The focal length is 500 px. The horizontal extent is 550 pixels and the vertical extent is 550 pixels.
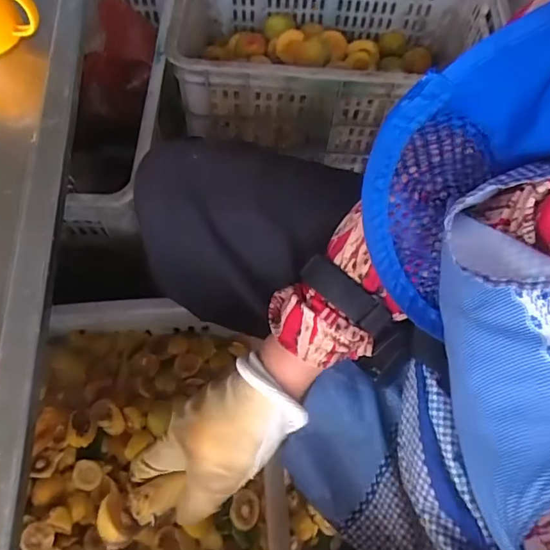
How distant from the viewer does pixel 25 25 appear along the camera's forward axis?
51.9 centimetres

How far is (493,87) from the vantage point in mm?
221

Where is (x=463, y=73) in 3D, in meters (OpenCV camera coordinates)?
(0.085, -0.092, 0.222)

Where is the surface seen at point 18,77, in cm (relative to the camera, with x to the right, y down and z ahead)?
(-28.9, -22.3, 54.5)

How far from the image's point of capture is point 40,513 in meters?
0.506

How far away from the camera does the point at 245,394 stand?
35.4cm

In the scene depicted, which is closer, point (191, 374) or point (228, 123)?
point (191, 374)

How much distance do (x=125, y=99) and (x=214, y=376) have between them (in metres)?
0.555

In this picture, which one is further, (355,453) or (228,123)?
(228,123)

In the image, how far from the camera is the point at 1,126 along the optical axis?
0.532 meters

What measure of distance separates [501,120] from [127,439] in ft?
1.618

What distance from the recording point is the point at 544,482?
20.9cm

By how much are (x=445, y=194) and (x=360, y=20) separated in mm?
854

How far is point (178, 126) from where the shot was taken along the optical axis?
32.76 inches

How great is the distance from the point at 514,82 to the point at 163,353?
48.0 centimetres

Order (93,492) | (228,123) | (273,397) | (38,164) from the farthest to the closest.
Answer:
(228,123) → (93,492) → (38,164) → (273,397)

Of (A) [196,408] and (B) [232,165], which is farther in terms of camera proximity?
(B) [232,165]

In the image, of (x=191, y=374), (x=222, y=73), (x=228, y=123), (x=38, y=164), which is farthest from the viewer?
(x=228, y=123)

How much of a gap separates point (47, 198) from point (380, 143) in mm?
270

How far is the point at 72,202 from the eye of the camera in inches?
24.23

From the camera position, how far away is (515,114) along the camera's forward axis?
8.71 inches

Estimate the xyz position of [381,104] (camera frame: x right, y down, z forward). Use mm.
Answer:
(171, -277, 795)

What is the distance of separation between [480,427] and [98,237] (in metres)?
0.613
